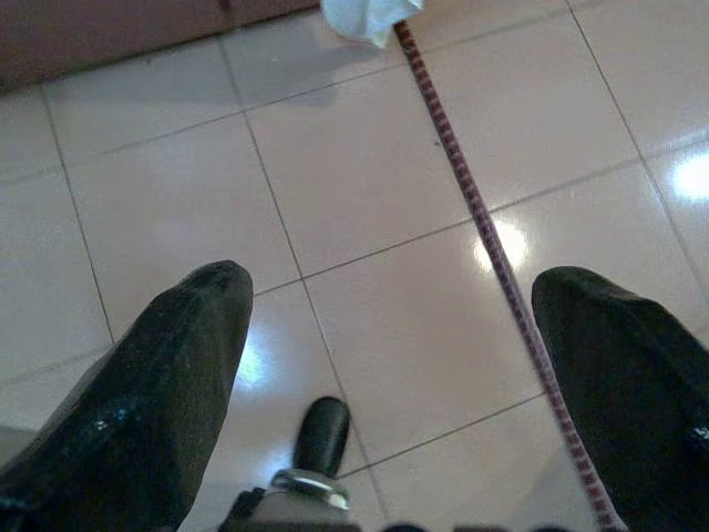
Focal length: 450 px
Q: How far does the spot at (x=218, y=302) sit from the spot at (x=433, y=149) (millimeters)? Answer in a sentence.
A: The real-world distance between the spot at (x=433, y=149) and the spot at (x=218, y=302) is approximately 686 mm.
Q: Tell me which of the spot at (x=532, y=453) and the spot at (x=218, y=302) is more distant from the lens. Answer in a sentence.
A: Of the spot at (x=532, y=453) and the spot at (x=218, y=302), the one farther from the camera is the spot at (x=532, y=453).
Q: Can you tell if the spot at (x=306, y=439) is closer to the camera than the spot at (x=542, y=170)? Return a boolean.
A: True
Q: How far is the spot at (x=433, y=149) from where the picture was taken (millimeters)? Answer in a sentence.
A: Looking through the camera, the spot at (x=433, y=149) is about 720 mm away.
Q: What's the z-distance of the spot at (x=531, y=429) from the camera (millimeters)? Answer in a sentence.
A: Looking through the camera, the spot at (x=531, y=429) is about 655 mm away.
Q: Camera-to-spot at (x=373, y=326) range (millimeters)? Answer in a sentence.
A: The spot at (x=373, y=326) has a depth from the camera of 671 mm.
